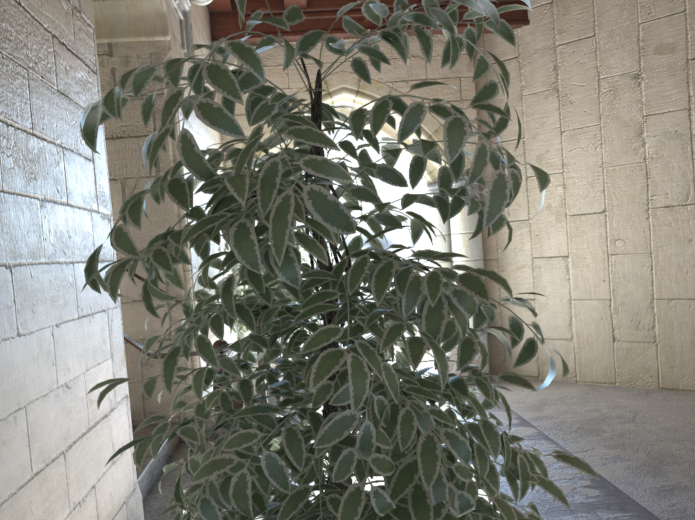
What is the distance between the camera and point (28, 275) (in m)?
1.27

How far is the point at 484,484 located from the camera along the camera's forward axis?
96cm

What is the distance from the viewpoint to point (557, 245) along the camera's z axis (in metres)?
5.22

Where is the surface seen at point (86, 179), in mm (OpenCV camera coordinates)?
(-689, -212, 1685)

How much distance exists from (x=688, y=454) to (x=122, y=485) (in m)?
2.95

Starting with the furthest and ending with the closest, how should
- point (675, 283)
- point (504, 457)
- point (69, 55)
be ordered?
point (675, 283) > point (69, 55) > point (504, 457)

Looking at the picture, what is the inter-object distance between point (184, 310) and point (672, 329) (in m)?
4.44

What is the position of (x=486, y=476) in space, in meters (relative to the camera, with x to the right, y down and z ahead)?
(0.21, 0.33, 0.96)

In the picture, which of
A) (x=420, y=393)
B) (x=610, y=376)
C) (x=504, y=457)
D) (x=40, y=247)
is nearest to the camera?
(x=420, y=393)

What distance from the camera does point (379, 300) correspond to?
0.79m

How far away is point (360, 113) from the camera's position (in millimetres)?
886

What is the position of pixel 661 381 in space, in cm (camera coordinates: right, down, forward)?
(235, 91, 477)

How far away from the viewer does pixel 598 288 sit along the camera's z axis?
5033 mm

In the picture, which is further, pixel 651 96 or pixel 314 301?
pixel 651 96

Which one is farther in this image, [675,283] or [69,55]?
[675,283]

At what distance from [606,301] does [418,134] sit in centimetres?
452

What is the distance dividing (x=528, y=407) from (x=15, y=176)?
13.1 ft

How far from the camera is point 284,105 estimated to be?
1.02m

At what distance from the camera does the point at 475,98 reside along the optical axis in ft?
3.56

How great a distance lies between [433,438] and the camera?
75cm

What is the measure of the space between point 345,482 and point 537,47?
510 cm

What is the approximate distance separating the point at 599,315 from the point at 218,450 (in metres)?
4.70

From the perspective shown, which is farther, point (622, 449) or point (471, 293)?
point (622, 449)
